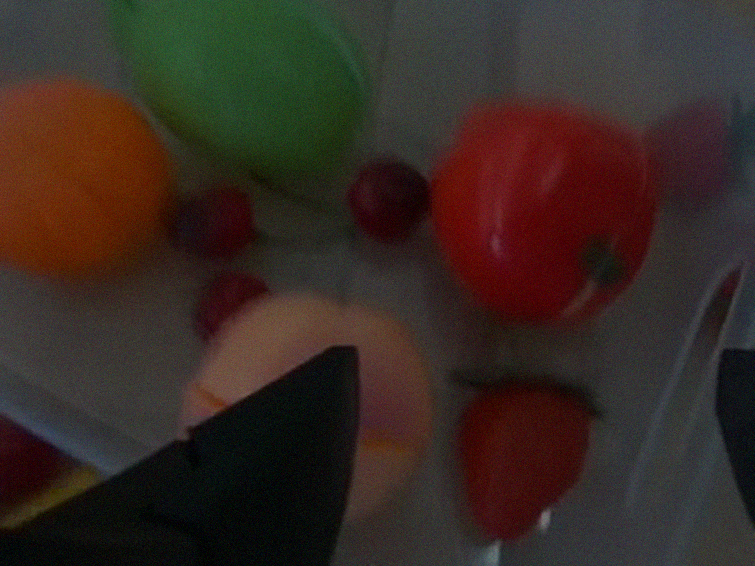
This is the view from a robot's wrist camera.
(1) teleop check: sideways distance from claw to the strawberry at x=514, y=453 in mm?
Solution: Close to 1mm left.
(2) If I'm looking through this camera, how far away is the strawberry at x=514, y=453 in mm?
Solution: 171mm or so.
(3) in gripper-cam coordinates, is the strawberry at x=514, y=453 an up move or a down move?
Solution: The answer is down.
